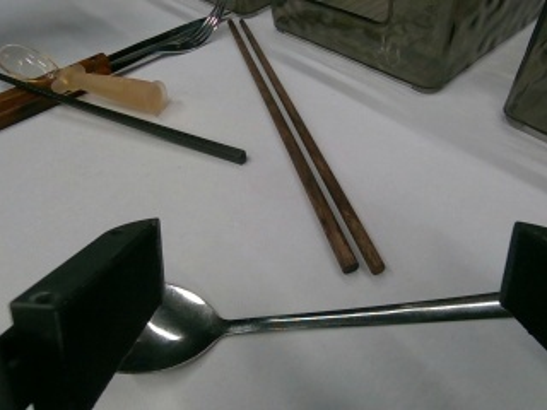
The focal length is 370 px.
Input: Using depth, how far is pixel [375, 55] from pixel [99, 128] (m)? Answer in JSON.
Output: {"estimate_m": 0.180}
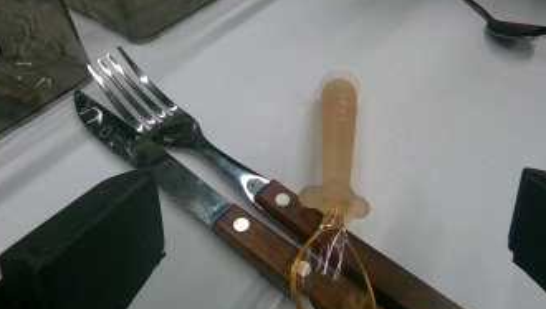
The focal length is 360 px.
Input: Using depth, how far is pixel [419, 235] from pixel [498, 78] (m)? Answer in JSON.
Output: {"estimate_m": 0.132}
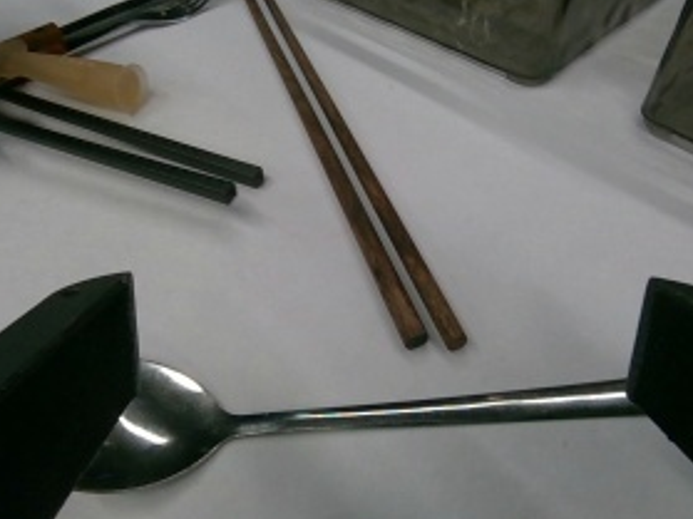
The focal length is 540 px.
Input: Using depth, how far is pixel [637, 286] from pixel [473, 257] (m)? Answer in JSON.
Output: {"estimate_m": 0.046}
